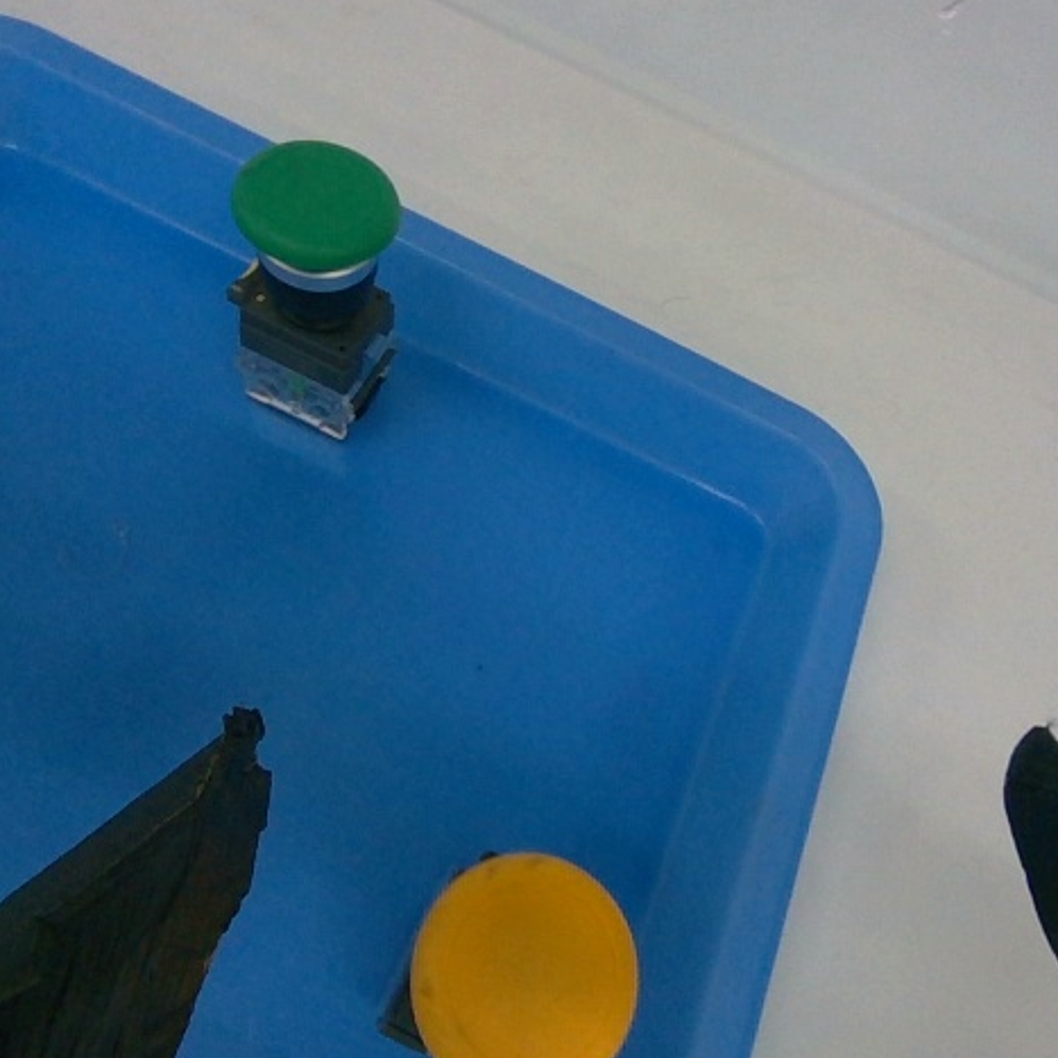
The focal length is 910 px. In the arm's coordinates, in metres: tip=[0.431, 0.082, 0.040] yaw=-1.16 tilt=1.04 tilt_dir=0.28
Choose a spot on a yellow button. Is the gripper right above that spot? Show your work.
Yellow button: pixel (522, 970)
Spot straight below the gripper: (527, 869)
Error right in the picture ~ 0.000 m
Error up in the picture ~ -0.016 m
Picture right, in the arm's axes = (cos(yaw), sin(yaw)) = (cos(-1.16), sin(-1.16)) = (0.399, -0.917)
Picture up, in the arm's axes = (-sin(yaw), cos(yaw)) = (0.917, 0.399)
Move = error right * picture right + error up * picture up = 0.000 * (0.399, -0.917) + (-0.016) * (0.917, 0.399) = (-0.015, -0.006) m
Goal = tip + move = (0.431, 0.082) + (-0.015, -0.006) = (0.416, 0.076) m
Length of the move = sqrt((-0.015)**2 + (-0.006)**2) = 0.016 m
Lined up (within 0.02 m)? 0.016 < 0.02, so yes
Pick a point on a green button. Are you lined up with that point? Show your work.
Green button: pixel (316, 207)
Spot straight below the gripper: (527, 869)
Error right in the picture ~ -0.054 m
Error up in the picture ~ 0.140 m
Picture right, in the arm's axes = (cos(yaw), sin(yaw)) = (cos(-1.16), sin(-1.16)) = (0.399, -0.917)
Picture up, in the arm's axes = (-sin(yaw), cos(yaw)) = (0.917, 0.399)
Move = error right * picture right + error up * picture up = -0.054 * (0.399, -0.917) + 0.140 * (0.917, 0.399) = (0.107, 0.105) m
Goal = tip + move = (0.431, 0.082) + (0.107, 0.105) = (0.538, 0.187) m
Length of the move = sqrt(0.107**2 + 0.105**2) = 0.150 m
Lined up (within 0.02 m)? 0.150 >= 0.02, so no
